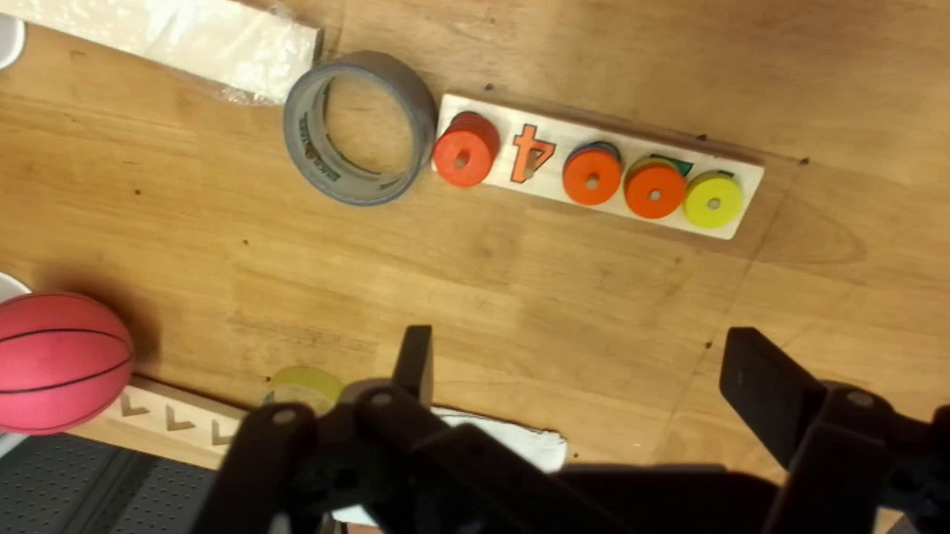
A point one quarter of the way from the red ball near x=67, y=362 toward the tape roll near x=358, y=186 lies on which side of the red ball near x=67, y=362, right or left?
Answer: Right
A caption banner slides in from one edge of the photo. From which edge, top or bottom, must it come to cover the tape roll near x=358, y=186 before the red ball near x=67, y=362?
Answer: Top
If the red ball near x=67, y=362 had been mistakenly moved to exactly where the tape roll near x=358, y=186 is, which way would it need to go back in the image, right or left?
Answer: Left
